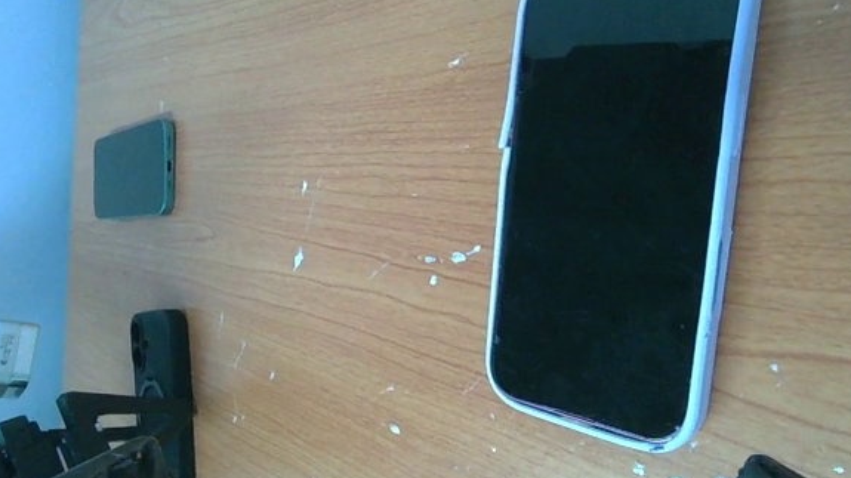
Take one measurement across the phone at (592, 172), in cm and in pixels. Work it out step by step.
Actual size ≈ 7.5 cm
Edges: (504, 161), (735, 191)
Size in pixels = sqrt((735 - 504)^2 + (191 - 161)^2) = 233 px
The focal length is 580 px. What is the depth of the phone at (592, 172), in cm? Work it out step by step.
Depth = focal length * actual size / size in pixels = 580 * 7.5 / 233 = 18.7 cm
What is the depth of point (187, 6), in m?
0.410
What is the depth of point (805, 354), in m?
0.151
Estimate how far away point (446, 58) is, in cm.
23.9
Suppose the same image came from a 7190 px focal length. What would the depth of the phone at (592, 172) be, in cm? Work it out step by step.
Depth = focal length * actual size / size in pixels = 7190 * 7.5 / 233 = 231.4 cm
